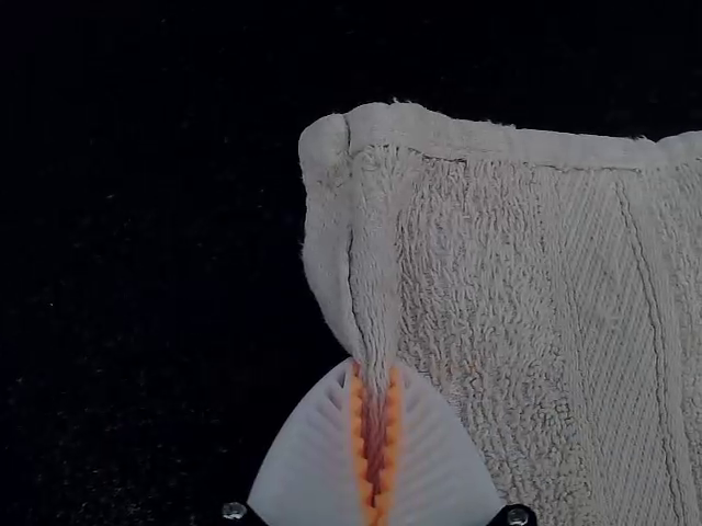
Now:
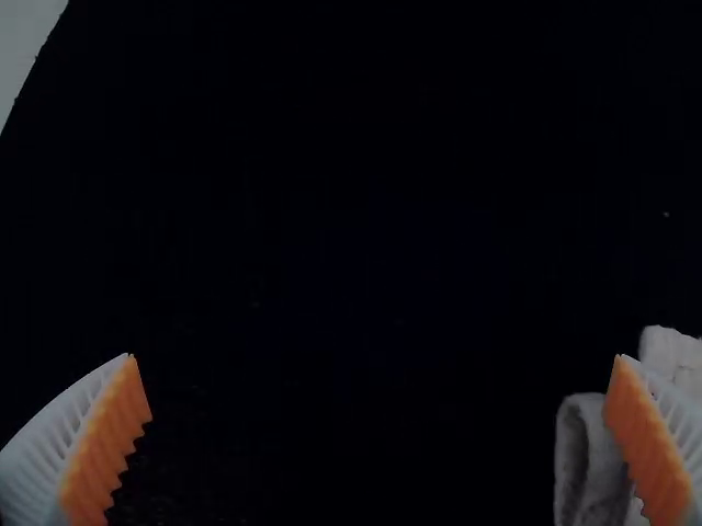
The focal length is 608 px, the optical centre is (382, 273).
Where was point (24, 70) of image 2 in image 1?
out of view
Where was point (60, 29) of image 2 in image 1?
out of view
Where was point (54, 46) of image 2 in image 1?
out of view
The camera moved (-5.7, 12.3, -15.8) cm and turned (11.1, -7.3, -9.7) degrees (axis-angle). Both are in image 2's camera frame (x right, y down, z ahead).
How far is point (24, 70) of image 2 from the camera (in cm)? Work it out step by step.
Same point in image 1: out of view, so can't triangulate
Depth by eye: about 29.2 cm
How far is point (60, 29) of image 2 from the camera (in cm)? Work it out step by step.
Same point in image 1: out of view, so can't triangulate
Depth by eye: about 28.7 cm
